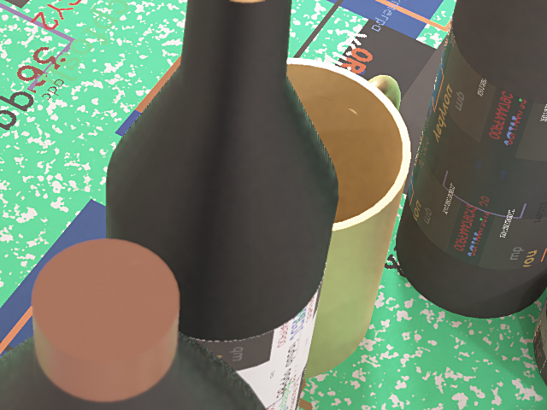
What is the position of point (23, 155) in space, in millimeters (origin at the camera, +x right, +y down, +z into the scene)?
(-121, -24, 716)

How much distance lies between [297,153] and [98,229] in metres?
0.262

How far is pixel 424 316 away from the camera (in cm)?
67.9

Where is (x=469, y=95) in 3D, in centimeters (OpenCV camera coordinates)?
(7.7, -4.3, 58.0)

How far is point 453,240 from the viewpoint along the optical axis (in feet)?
2.111

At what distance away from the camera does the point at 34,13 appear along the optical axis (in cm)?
77.4

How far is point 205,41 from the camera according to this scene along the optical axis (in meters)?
0.410

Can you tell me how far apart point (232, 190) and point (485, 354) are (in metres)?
0.262

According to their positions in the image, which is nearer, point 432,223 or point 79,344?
point 79,344

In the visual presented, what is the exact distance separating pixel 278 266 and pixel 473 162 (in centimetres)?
16.7

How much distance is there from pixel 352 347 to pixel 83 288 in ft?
1.204

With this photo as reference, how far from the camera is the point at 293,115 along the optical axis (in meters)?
0.444

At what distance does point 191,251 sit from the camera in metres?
0.453

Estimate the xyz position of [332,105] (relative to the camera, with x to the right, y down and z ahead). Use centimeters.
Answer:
(2.5, -4.3, 63.1)

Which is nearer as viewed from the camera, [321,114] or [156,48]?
[321,114]

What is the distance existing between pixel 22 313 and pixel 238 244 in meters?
0.237

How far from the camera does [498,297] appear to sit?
668mm

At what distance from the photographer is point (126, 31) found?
0.772 metres

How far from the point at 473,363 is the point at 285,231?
0.774ft

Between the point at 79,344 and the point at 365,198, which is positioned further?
the point at 365,198

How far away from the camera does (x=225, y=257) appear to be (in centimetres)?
45.3

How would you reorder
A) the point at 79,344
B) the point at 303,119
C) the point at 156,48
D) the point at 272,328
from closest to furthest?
the point at 79,344
the point at 303,119
the point at 272,328
the point at 156,48

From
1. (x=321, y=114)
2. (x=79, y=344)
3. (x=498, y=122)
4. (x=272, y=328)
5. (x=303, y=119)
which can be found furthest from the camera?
(x=321, y=114)
